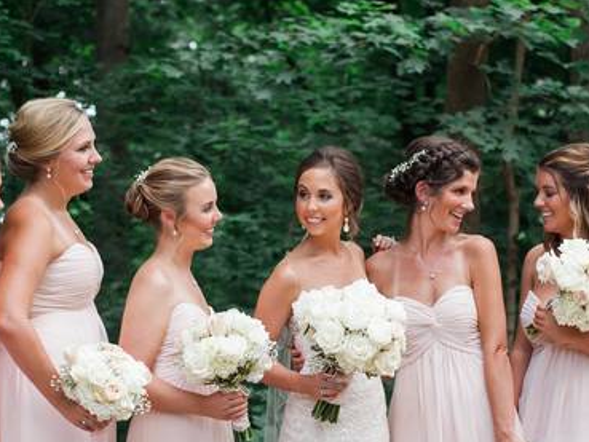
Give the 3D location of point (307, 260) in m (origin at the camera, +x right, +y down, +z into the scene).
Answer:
(0.06, 0.17, 7.19)

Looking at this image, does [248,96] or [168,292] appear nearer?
[168,292]

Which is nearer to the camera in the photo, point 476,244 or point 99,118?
point 476,244

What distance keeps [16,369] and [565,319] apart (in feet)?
7.67

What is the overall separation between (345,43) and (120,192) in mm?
3742

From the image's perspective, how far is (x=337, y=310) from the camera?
6625mm

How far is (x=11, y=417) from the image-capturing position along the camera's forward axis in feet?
21.7

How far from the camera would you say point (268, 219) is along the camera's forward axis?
48.8 feet

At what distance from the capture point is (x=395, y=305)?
680cm

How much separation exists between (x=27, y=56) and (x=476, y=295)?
11138 millimetres

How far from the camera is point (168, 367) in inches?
269

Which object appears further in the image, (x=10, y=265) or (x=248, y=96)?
(x=248, y=96)

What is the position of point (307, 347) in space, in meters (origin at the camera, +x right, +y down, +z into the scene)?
(0.05, 0.52, 6.79)

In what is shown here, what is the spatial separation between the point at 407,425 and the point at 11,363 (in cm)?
179

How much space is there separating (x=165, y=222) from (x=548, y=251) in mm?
1699

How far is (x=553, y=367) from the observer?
7.43 metres

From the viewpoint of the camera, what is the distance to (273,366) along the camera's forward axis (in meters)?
6.90

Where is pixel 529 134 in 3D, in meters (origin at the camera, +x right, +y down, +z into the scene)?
(1.94, -0.71, 13.67)

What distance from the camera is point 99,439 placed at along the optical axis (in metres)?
6.70

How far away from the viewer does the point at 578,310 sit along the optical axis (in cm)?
705

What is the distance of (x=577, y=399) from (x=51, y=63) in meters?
10.8
